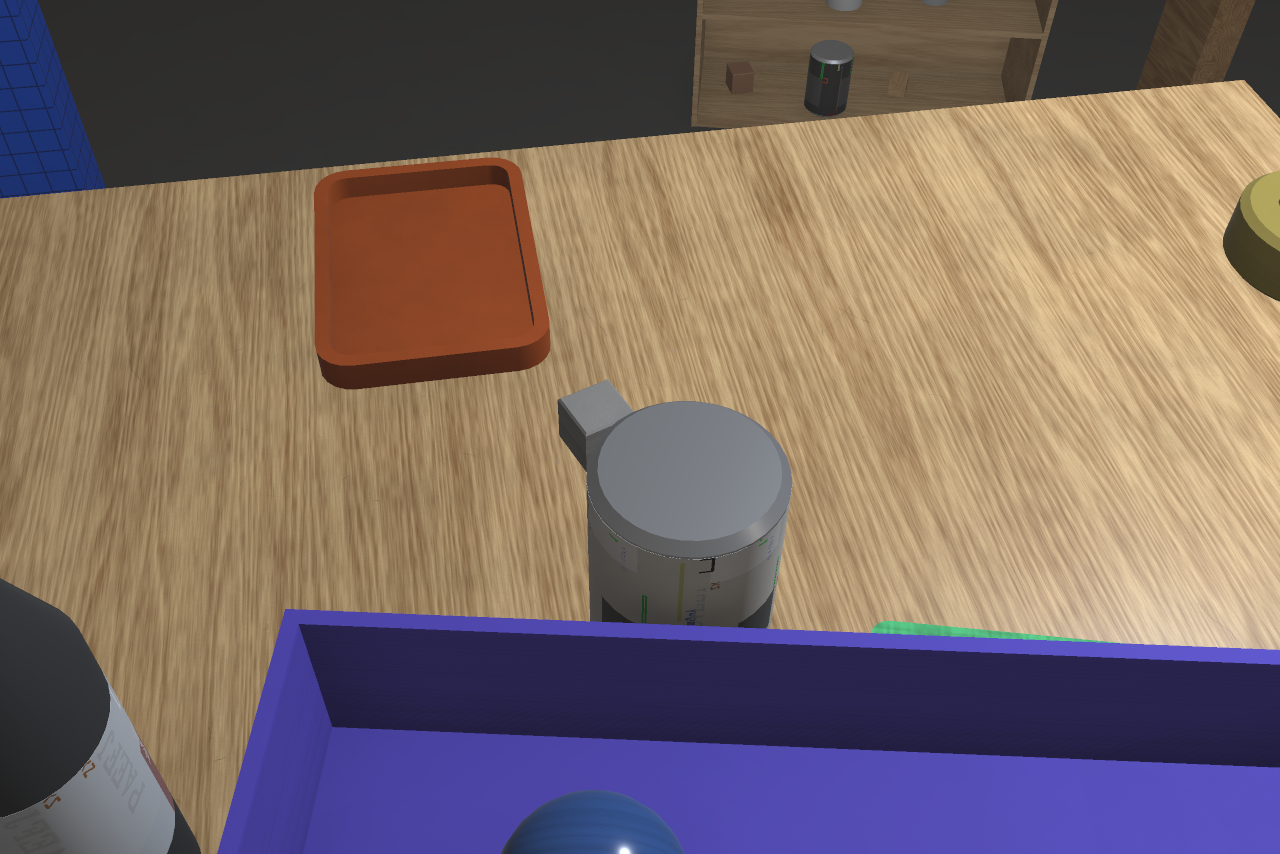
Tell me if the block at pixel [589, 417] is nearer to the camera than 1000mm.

Yes

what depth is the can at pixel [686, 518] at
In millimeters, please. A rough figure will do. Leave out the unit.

434

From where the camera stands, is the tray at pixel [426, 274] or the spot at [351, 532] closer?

spot at [351, 532]

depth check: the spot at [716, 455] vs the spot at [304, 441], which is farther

spot at [304, 441]

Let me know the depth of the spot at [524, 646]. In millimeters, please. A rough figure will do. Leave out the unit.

448

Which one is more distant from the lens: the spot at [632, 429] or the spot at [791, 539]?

spot at [791, 539]

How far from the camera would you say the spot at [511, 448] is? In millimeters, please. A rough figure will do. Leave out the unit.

603

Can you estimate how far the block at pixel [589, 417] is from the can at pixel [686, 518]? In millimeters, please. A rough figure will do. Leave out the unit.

155

